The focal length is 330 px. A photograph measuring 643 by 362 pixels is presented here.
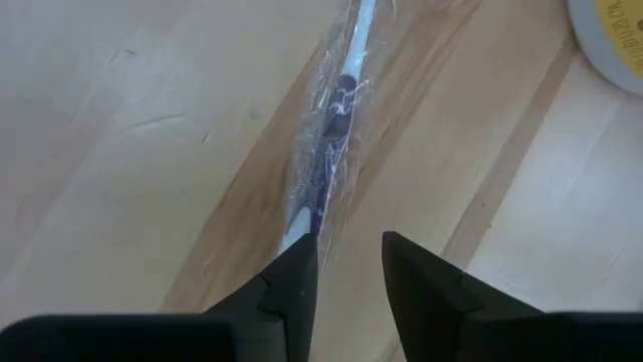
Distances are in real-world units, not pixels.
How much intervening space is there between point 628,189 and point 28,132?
0.820ft

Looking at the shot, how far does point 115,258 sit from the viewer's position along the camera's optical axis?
0.109m

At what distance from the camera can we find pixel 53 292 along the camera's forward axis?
105 millimetres

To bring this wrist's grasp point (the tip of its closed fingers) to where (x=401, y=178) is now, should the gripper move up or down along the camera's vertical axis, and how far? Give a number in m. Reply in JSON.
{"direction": "up", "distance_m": 0.021}

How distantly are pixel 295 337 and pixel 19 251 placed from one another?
0.321 ft

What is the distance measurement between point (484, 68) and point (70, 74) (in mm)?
151

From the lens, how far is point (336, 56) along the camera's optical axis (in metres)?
0.120

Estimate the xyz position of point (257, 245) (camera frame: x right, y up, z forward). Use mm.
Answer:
(-24, -23, 119)

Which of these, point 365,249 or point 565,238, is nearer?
point 365,249

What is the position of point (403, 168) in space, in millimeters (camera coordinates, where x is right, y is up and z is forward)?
(32, 6, 130)

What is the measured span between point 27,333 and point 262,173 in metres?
0.086

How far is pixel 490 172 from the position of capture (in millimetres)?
140

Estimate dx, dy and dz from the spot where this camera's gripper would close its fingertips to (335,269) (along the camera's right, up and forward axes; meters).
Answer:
(-0.006, -0.014, 0.018)

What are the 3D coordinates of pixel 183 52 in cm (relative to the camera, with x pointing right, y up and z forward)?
(-4.7, 4.4, 10.8)

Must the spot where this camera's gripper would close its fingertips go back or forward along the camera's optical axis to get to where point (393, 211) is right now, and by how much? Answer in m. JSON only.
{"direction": "forward", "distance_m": 0.021}

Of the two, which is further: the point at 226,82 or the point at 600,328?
the point at 226,82

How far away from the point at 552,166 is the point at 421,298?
0.377ft

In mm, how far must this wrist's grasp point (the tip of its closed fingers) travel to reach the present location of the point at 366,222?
20

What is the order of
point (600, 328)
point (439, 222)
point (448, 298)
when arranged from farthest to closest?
point (439, 222)
point (448, 298)
point (600, 328)

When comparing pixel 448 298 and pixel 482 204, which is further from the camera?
pixel 482 204

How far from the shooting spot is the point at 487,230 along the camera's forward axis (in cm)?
14.2

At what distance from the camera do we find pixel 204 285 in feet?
0.382

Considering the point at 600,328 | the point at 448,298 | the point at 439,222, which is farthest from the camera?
the point at 439,222

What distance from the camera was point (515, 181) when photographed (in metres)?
0.143

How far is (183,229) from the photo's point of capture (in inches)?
4.45

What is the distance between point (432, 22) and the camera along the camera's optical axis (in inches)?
5.02

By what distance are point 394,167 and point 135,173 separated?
93mm
